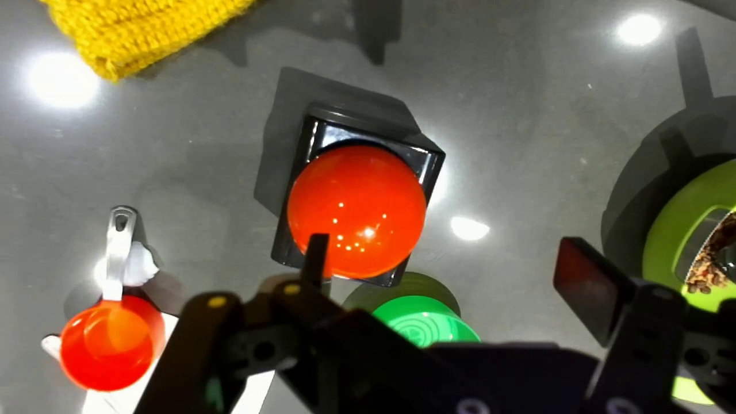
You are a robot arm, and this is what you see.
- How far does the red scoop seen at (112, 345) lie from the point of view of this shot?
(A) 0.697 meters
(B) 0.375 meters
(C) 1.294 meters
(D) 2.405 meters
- B
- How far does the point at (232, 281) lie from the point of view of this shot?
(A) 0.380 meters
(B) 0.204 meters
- A
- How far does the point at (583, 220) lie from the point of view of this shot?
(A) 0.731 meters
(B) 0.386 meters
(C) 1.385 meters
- B
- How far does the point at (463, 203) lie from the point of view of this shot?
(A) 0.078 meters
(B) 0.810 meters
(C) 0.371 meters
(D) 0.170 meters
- C
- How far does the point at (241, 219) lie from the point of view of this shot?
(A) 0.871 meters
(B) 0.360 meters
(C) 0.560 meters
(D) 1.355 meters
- B
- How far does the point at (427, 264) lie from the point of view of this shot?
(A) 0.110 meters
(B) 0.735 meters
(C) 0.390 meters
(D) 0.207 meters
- C
